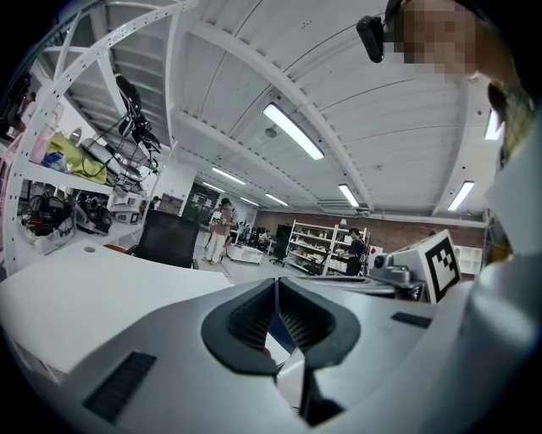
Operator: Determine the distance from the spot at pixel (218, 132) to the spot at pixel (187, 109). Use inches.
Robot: 32.7
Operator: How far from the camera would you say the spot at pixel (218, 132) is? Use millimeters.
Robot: 2440
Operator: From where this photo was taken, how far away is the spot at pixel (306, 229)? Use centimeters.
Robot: 484.9
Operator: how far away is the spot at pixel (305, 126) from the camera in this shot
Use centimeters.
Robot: 183.0
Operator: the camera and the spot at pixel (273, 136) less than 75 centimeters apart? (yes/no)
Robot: no
